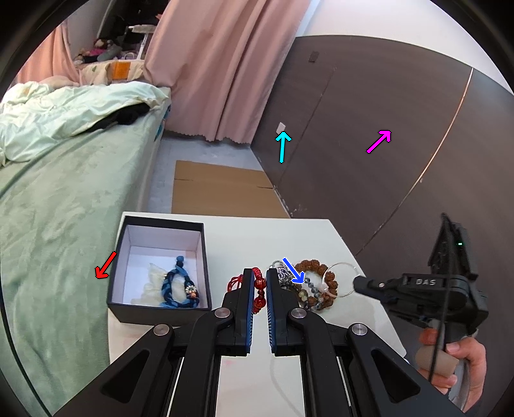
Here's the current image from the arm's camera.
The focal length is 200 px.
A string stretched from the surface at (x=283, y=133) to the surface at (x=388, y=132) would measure 80.7 cm.
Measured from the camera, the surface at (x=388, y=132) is 59.7 cm away.
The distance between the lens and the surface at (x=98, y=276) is 19.1 cm.
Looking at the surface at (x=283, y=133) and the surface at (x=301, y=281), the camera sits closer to the surface at (x=301, y=281).
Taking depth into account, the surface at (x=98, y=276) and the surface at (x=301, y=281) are 30.1 cm apart.
